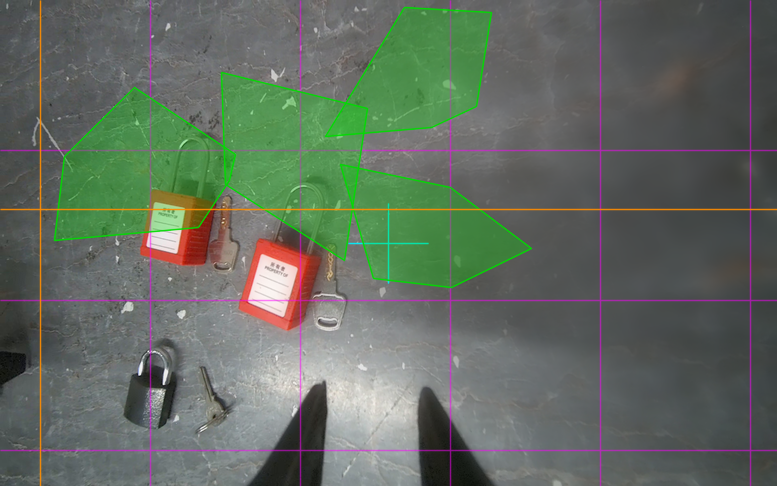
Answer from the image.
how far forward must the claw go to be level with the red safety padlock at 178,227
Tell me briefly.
Looks like 0.113 m.
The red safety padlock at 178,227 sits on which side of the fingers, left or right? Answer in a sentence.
Pretty sure it's left.
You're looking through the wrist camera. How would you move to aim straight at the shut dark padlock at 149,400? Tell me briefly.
About 0.157 m to the left and 0.095 m down.
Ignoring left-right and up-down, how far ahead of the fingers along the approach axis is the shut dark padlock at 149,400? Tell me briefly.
About 0.067 m, forward only.
